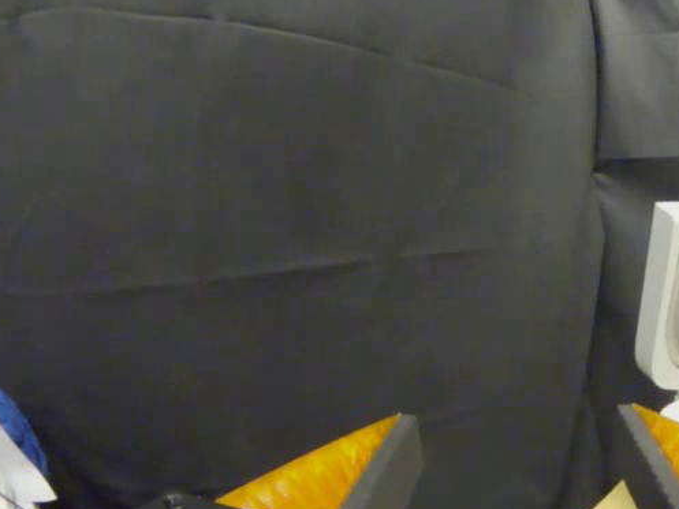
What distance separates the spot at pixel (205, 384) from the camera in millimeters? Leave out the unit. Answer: 649
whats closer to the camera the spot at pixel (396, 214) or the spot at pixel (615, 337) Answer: spot at pixel (396, 214)
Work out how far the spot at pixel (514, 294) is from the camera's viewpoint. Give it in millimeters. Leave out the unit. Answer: 909
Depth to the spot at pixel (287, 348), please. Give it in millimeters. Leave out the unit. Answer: 703
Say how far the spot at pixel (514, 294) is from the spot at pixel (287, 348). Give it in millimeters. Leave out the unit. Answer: 524
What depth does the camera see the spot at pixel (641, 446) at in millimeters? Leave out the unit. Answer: 95
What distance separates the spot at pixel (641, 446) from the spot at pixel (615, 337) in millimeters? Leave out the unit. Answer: 1086
